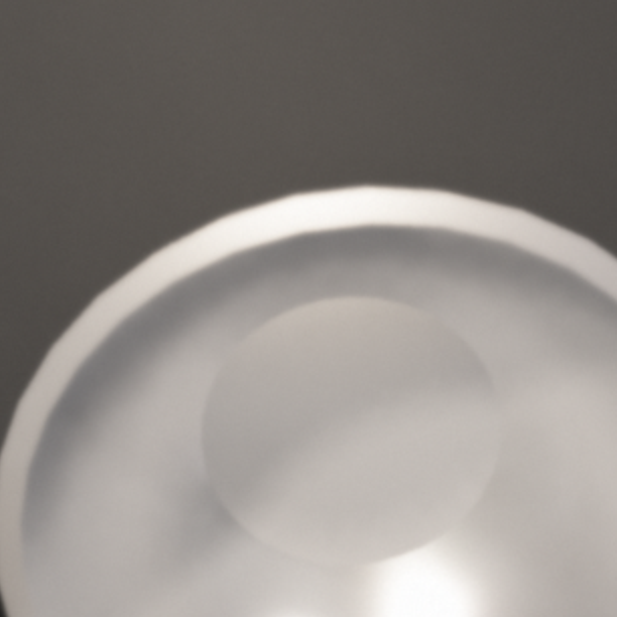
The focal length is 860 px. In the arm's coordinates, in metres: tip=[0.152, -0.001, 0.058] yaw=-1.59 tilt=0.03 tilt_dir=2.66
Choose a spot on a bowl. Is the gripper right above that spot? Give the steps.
Bowl: pixel (372, 513)
Where the gripper would land: (344, 525)
Gap right in the picture ~ 0.004 m
Gap up in the picture ~ 0.002 m
Picture right, in the arm's axes = (cos(yaw), sin(yaw)) = (cos(-1.59), sin(-1.59)) = (-0.019, -1.000)
Picture up, in the arm's axes = (-sin(yaw), cos(yaw)) = (1.000, -0.019)
Move = gap right * picture right + gap up * picture up = 0.004 * (-0.019, -1.000) + 0.002 * (1.000, -0.019) = (0.002, -0.004) m
Target = tip + move = (0.152, -0.001) + (0.002, -0.004) = (0.154, -0.005) m
Length of the move = sqrt(0.002**2 + (-0.004)**2) = 0.004 m
Lined up (within 0.02 m)? 0.004 < 0.02, so yes
